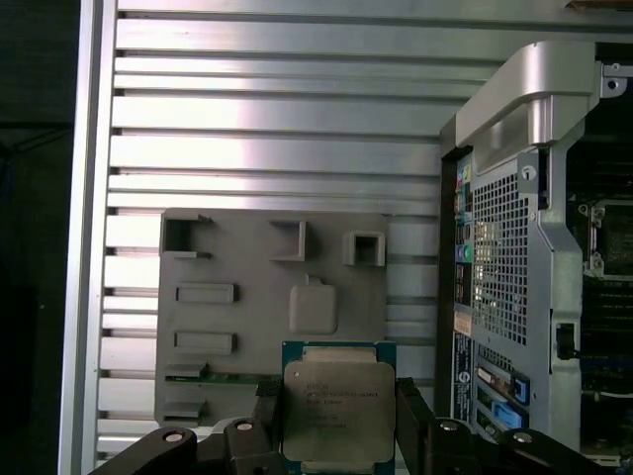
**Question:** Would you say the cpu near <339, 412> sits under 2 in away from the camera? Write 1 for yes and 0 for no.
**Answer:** 0

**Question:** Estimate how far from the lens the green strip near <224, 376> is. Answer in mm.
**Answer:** 364 mm

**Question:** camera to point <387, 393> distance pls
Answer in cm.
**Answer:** 14.9 cm

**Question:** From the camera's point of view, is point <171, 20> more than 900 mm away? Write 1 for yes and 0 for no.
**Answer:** 0

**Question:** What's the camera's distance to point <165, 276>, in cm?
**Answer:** 37.7 cm

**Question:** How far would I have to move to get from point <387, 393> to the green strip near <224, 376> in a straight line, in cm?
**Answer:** 25.2 cm

